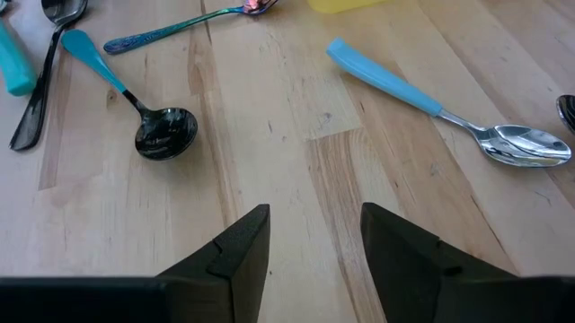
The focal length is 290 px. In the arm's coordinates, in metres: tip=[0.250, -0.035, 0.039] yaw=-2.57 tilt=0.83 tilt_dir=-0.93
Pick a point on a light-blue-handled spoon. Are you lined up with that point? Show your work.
Light-blue-handled spoon: at (524, 147)
Where the gripper would land, going straight down: (318, 246)
Gap right in the picture ≈ 0.116 m
Gap up in the picture ≈ 0.048 m
Picture right, in the arm's axes = (cos(yaw), sin(yaw)) = (cos(-2.57), sin(-2.57)) = (-0.841, -0.541)
Picture up, in the arm's axes = (-sin(yaw), cos(yaw)) = (0.541, -0.841)
Move = gap right * picture right + gap up * picture up = 0.116 * (-0.841, -0.541) + 0.048 * (0.541, -0.841) = (-0.072, -0.103) m
New position = tip + move = (0.250, -0.035) + (-0.072, -0.103) = (0.178, -0.138) m
Length of the move = sqrt((-0.072)^2 + (-0.103)^2) = 0.126 m
Lined up (within 0.02 m)? 0.126 >= 0.02, so no
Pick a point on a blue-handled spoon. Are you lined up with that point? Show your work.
Blue-handled spoon: at (168, 128)
Where the gripper would land, going straight down: (318, 246)
Gap right in the picture ≈ -0.091 m
Gap up in the picture ≈ 0.071 m
Picture right, in the arm's axes = (cos(yaw), sin(yaw)) = (cos(-2.57), sin(-2.57)) = (-0.841, -0.541)
Picture up, in the arm's axes = (-sin(yaw), cos(yaw)) = (0.541, -0.841)
Move = gap right * picture right + gap up * picture up = -0.091 * (-0.841, -0.541) + 0.071 * (0.541, -0.841) = (0.115, -0.010) m
New position = tip + move = (0.250, -0.035) + (0.115, -0.010) = (0.365, -0.045) m
Length of the move = sqrt(0.115^2 + (-0.010)^2) = 0.115 m
Lined up (within 0.02 m)? 0.115 >= 0.02, so no
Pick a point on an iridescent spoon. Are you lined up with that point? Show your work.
Iridescent spoon: at (114, 48)
Where the gripper would land, going straight down: (318, 246)
Gap right in the picture ≈ -0.164 m
Gap up in the picture ≈ 0.167 m
Picture right, in the arm's axes = (cos(yaw), sin(yaw)) = (cos(-2.57), sin(-2.57)) = (-0.841, -0.541)
Picture up, in the arm's axes = (-sin(yaw), cos(yaw)) = (0.541, -0.841)
Move = gap right * picture right + gap up * picture up = -0.164 * (-0.841, -0.541) + 0.167 * (0.541, -0.841) = (0.228, -0.052) m
New position = tip + move = (0.250, -0.035) + (0.228, -0.052) = (0.478, -0.087) m
Length of the move = sqrt(0.228^2 + (-0.052)^2) = 0.234 m
Lined up (within 0.02 m)? 0.234 >= 0.02, so no
